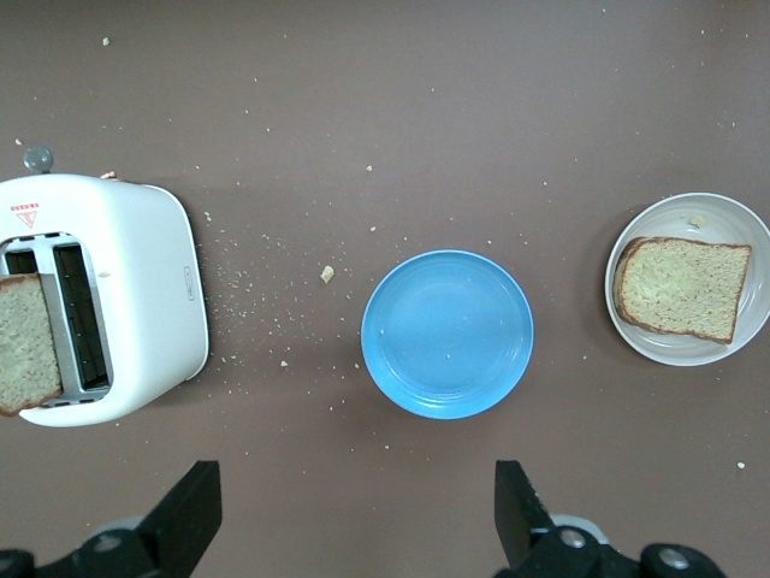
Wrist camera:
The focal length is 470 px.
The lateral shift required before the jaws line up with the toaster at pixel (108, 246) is 226mm left.
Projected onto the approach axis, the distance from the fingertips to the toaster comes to 234mm.
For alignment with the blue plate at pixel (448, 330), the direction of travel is right.
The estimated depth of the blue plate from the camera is 551mm.
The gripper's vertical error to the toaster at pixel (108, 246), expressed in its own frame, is 83mm up.
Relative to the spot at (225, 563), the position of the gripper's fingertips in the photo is higher.
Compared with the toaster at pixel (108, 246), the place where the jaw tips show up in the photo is lower.
